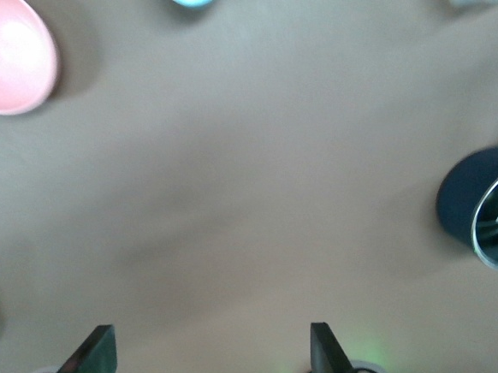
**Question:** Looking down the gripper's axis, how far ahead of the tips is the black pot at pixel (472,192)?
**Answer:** Roughly 28.9 centimetres ahead of the tips.

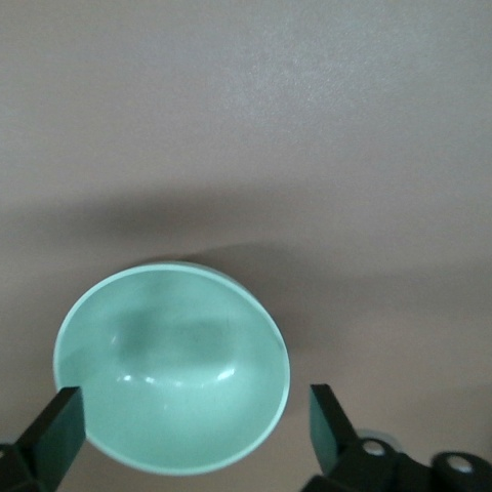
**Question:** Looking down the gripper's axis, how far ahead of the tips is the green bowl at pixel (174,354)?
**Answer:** Roughly 11.0 centimetres ahead of the tips.

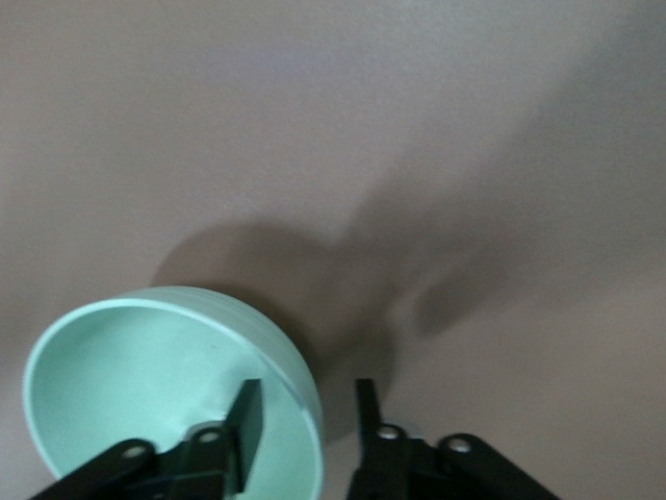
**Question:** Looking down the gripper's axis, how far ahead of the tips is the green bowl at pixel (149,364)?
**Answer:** Roughly 2.4 centimetres ahead of the tips.

